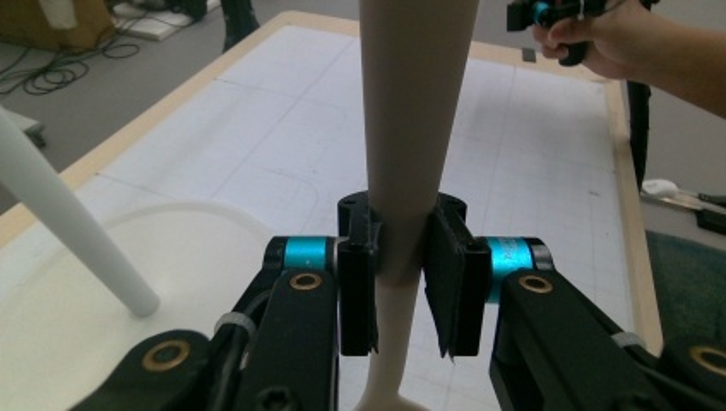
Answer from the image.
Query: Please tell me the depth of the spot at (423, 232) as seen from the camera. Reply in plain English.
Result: The picture puts the spot at (423, 232) at a depth of 9.8 cm.
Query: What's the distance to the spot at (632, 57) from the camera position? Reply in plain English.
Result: The distance between the lens and the spot at (632, 57) is 34.8 cm.
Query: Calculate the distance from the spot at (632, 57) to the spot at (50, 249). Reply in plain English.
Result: The segment joining the spot at (632, 57) and the spot at (50, 249) has a length of 55.4 cm.
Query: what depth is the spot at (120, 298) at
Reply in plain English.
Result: Relative to the camera, the spot at (120, 298) sits at a depth of 24.8 cm.
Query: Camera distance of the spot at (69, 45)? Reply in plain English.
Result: The spot at (69, 45) has a depth from the camera of 182.7 cm.
